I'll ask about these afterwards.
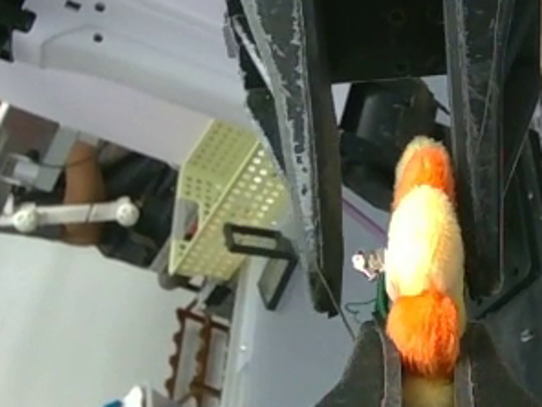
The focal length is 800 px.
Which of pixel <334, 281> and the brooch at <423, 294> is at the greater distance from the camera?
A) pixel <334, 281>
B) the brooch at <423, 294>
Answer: A) pixel <334, 281>
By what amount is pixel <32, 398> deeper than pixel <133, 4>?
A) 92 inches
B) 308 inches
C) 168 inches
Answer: A) 92 inches
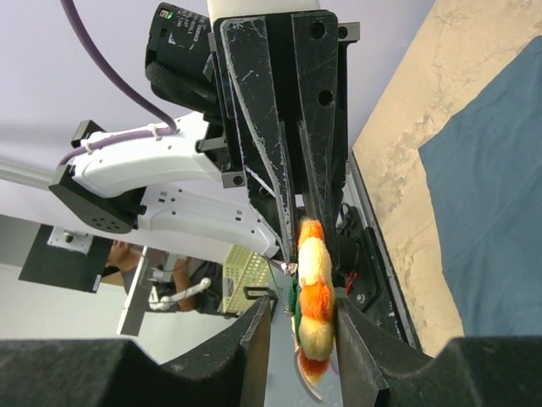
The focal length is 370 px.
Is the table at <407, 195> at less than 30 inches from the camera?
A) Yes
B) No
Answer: A) Yes
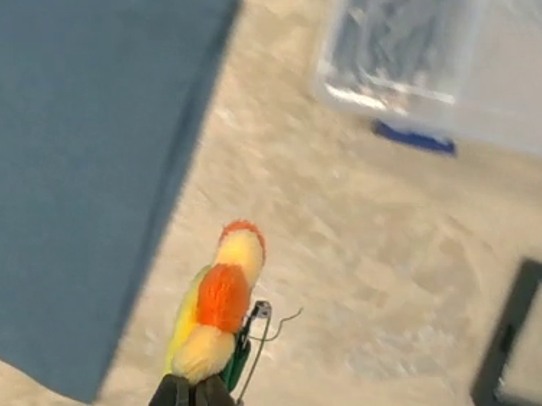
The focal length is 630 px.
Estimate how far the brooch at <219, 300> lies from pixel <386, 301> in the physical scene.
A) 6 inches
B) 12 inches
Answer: A) 6 inches
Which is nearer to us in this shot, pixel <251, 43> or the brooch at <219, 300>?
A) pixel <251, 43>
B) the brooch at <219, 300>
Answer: B) the brooch at <219, 300>
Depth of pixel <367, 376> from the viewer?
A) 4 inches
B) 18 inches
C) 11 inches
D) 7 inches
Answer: C) 11 inches
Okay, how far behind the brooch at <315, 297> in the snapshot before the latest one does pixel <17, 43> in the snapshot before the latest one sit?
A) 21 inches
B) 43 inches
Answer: A) 21 inches
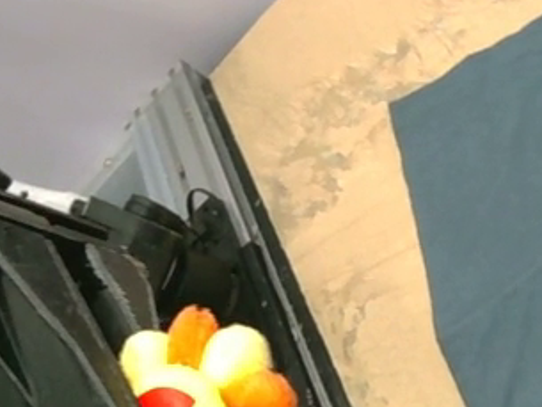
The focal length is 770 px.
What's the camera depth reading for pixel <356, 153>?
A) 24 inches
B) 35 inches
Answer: A) 24 inches
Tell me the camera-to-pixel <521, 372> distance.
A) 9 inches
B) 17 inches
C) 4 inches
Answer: B) 17 inches
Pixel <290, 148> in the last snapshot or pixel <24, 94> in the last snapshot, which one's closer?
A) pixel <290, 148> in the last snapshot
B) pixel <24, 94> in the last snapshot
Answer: A) pixel <290, 148> in the last snapshot
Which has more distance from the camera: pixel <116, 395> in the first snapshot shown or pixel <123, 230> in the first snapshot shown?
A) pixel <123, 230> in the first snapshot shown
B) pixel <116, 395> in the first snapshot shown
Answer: B) pixel <116, 395> in the first snapshot shown
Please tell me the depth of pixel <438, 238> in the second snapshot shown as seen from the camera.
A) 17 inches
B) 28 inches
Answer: A) 17 inches
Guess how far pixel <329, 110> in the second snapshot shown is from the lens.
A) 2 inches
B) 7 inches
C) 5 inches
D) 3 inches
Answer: B) 7 inches
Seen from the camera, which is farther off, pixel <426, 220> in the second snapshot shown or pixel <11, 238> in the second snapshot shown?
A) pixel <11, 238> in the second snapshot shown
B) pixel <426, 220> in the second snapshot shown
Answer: A) pixel <11, 238> in the second snapshot shown
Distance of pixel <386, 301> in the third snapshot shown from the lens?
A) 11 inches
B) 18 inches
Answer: A) 11 inches
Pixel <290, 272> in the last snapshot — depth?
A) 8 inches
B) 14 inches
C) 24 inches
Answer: C) 24 inches
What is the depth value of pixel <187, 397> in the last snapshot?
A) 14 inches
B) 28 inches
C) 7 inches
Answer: C) 7 inches
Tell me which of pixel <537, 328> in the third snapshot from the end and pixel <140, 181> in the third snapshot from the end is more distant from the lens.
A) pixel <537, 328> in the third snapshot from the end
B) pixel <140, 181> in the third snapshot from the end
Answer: B) pixel <140, 181> in the third snapshot from the end
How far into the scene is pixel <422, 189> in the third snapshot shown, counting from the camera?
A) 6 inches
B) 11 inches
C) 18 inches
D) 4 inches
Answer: B) 11 inches
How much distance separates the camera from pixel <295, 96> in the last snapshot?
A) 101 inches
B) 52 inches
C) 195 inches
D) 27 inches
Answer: D) 27 inches
